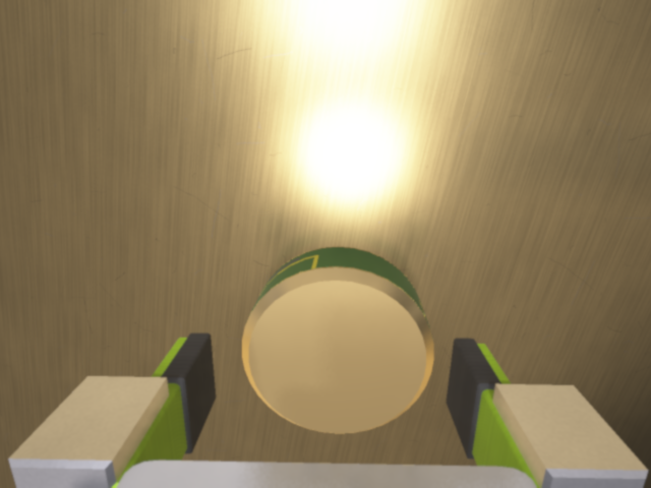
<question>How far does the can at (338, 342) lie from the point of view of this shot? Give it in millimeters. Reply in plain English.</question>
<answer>169 millimeters, roughly.</answer>
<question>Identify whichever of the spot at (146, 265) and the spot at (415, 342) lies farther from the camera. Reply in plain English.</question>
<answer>It would be the spot at (146, 265).</answer>
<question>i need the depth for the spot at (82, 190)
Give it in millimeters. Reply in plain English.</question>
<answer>The spot at (82, 190) sits about 192 millimeters away.</answer>
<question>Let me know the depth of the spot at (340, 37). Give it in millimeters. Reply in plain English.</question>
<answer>Looks like 164 millimeters.</answer>
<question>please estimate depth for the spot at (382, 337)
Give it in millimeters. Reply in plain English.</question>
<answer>About 167 millimeters from the camera.</answer>
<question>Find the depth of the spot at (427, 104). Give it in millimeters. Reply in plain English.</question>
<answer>Approximately 170 millimeters.</answer>
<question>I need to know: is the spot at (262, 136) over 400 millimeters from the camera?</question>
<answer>No</answer>
